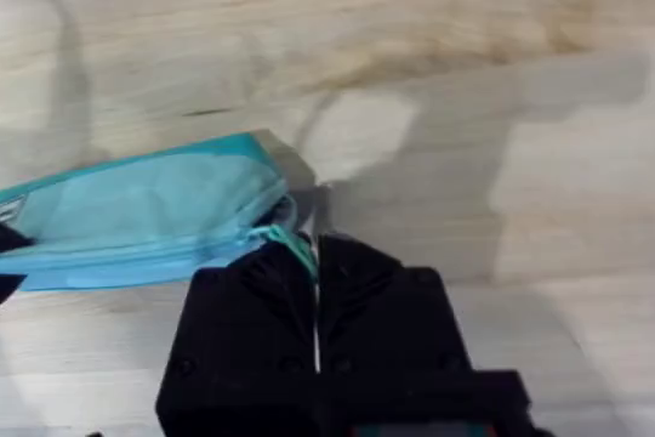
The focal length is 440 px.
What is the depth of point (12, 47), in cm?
31.5
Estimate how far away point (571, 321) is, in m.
0.281
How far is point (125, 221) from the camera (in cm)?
23.4
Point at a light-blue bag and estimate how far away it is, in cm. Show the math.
Pixel: (134, 220)
Opposite edges: (11, 250), (286, 190)
Apparent size = √((286 - 11)² + (250 - 190)²) = 281 px
True size ≈ 14.5 cm
Distance from the camera = focal length × true size / apparent size = 440 × 14.5 / 281 = 22.7 cm
